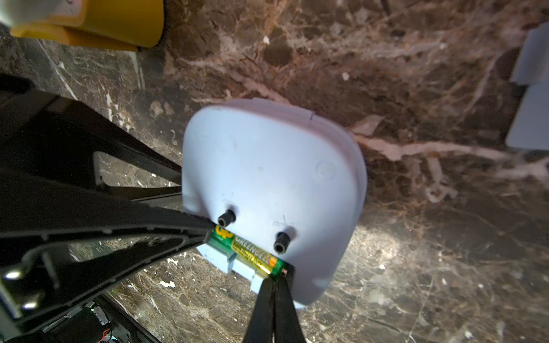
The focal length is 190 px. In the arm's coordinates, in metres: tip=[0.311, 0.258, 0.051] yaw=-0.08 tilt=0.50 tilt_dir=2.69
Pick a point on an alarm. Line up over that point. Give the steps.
Alarm: at (266, 166)
Where the gripper would land: (300, 240)
Gap right in the image: about 0.000 m
Gap up in the image: about 0.058 m
Image right, in the arm's axes = (cos(yaw), sin(yaw)) = (cos(-0.08), sin(-0.08)) = (0.997, -0.080)
Image up, in the arm's axes = (-sin(yaw), cos(yaw)) = (0.080, 0.997)
Move = gap right * image right + gap up * image up = 0.000 * (0.997, -0.080) + 0.058 * (0.080, 0.997) = (0.005, 0.058) m
Target = tip + move = (0.311, 0.258) + (0.005, 0.058) = (0.316, 0.316) m
Distance to move = sqrt(0.005^2 + 0.058^2) = 0.058 m
Lined up before the move (within 0.02 m)? 0.058 >= 0.02, so no
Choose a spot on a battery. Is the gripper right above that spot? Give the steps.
Battery: at (246, 249)
Where the gripper would land: (300, 240)
Gap right in the image: about -0.014 m
Gap up in the image: about 0.016 m, after correcting for the viewing angle (in raw pixels, the point is below the landing spot)
Image right, in the arm's axes = (cos(yaw), sin(yaw)) = (cos(-0.08), sin(-0.08)) = (0.997, -0.080)
Image up, in the arm's axes = (-sin(yaw), cos(yaw)) = (0.080, 0.997)
Move = gap right * image right + gap up * image up = -0.014 * (0.997, -0.080) + 0.016 * (0.080, 0.997) = (-0.013, 0.017) m
Target = tip + move = (0.311, 0.258) + (-0.013, 0.017) = (0.298, 0.275) m
Distance to move = sqrt((-0.013)^2 + 0.017^2) = 0.021 m
Lined up (within 0.02 m)? 0.021 >= 0.02, so no
